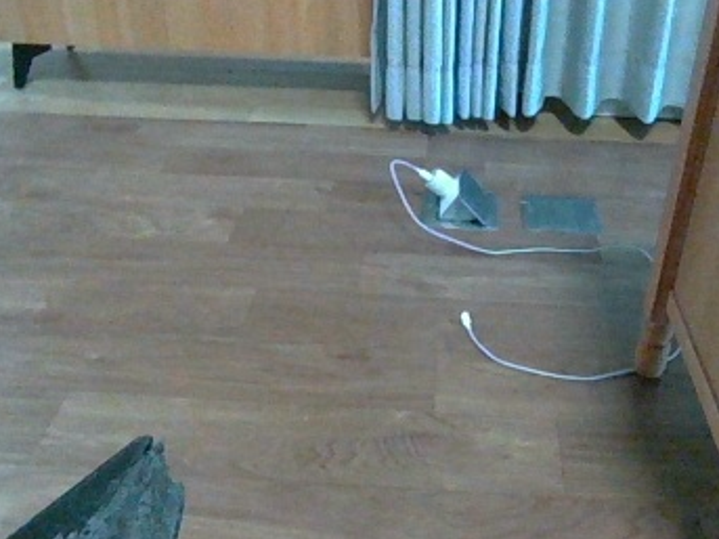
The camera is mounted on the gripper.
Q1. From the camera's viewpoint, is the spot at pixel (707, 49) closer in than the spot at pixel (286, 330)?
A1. yes

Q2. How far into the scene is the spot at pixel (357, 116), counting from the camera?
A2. 67 inches

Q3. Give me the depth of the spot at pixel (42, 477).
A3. 34 inches

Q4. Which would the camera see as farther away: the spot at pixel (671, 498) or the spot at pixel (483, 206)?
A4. the spot at pixel (483, 206)

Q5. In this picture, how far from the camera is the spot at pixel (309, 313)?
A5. 43 inches

